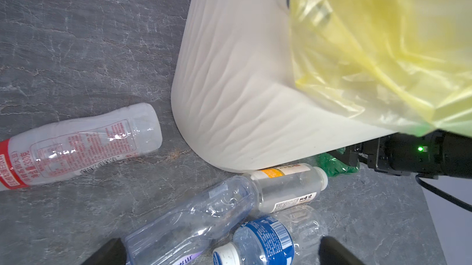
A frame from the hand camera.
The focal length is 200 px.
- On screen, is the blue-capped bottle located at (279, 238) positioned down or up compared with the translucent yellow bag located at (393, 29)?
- Down
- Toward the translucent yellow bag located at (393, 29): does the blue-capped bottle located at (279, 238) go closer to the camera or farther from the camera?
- Closer
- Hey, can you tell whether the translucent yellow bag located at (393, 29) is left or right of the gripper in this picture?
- Right
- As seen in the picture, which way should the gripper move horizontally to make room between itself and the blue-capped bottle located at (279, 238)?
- Left
